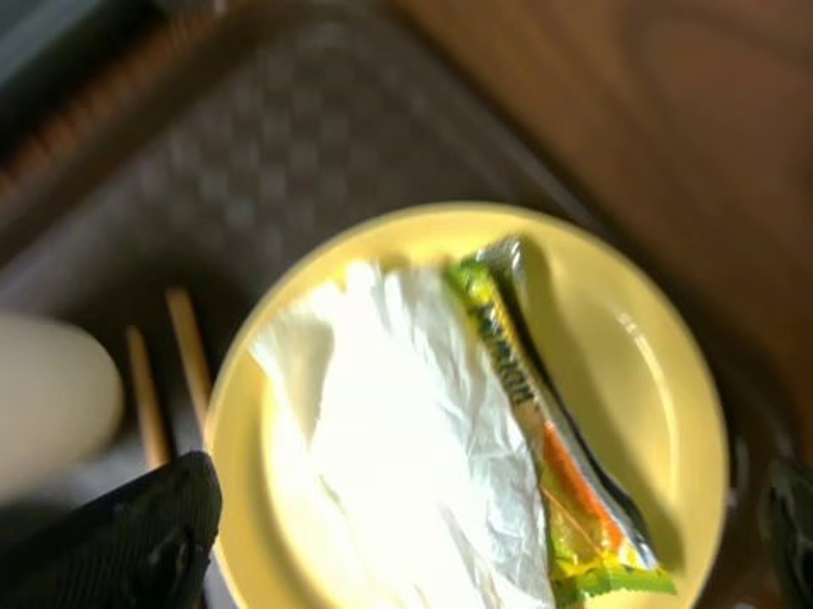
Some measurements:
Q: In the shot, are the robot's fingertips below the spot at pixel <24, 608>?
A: No.
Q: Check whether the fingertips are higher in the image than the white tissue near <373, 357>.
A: No.
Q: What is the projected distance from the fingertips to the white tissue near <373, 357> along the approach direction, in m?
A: About 0.107 metres.
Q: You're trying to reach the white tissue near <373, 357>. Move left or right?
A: Should be left.
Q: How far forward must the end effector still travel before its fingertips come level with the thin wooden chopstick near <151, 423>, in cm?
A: 10.4 centimetres from the fingertips.
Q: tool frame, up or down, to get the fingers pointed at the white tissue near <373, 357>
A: Go down.
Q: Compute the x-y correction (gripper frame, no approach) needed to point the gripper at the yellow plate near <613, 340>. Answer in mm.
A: Move 50 millimetres right and 32 millimetres down.
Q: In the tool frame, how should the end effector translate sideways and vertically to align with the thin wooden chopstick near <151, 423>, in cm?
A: Shift 13.2 centimetres left and 6.3 centimetres down.
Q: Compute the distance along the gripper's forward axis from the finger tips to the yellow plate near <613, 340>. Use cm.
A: 11.7 centimetres.
